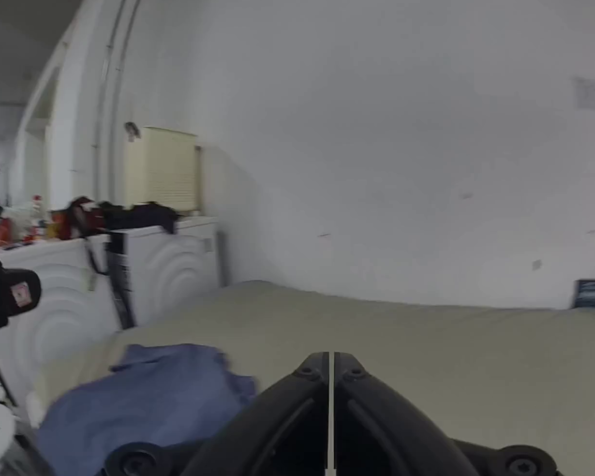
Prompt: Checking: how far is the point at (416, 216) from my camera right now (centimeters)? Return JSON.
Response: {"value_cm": 108.3}

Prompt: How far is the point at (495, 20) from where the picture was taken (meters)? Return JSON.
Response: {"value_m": 0.756}

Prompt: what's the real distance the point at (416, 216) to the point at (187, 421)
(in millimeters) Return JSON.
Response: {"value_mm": 1071}

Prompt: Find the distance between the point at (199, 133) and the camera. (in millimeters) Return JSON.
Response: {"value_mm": 1608}

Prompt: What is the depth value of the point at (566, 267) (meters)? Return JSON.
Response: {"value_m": 0.776}

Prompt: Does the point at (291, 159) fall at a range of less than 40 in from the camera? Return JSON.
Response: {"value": false}

